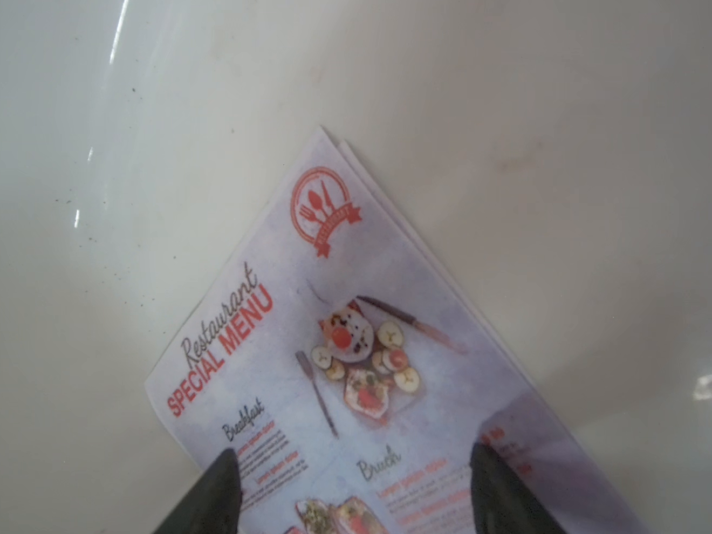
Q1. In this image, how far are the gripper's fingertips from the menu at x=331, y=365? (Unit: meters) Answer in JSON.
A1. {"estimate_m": 0.031}

